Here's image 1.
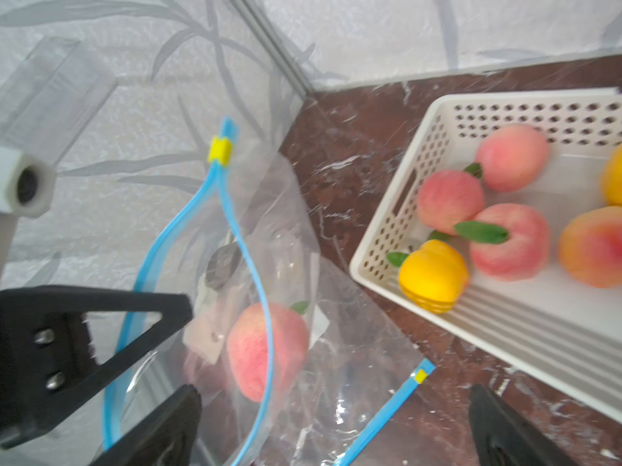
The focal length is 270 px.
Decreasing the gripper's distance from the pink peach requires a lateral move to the right.
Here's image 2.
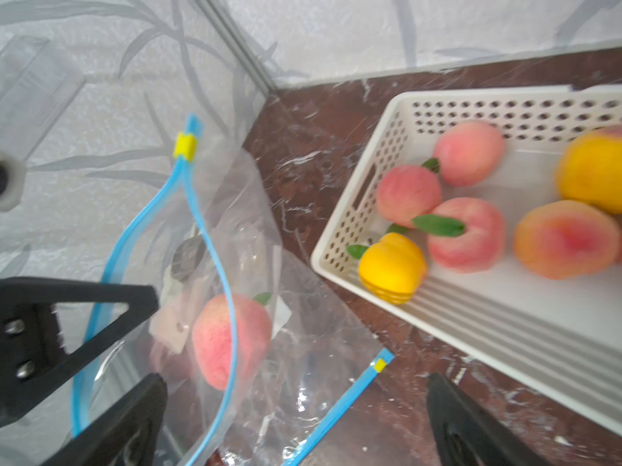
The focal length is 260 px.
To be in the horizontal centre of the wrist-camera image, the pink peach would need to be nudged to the left.
